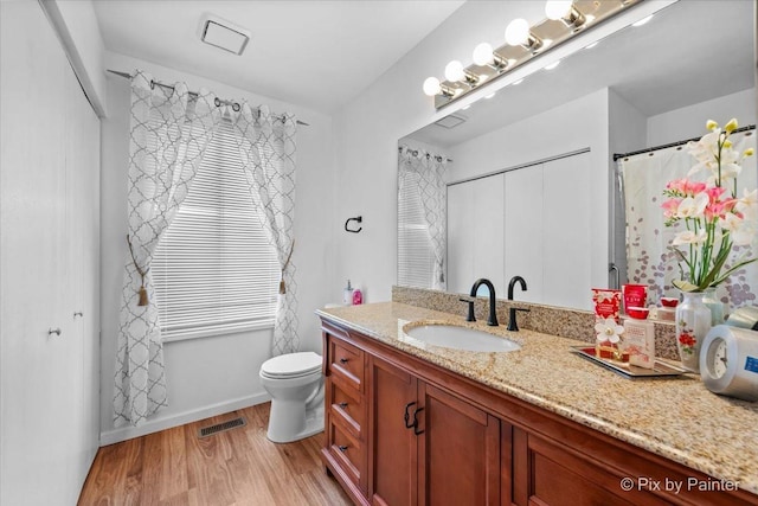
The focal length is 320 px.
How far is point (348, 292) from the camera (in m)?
2.598
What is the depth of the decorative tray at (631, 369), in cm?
86.3
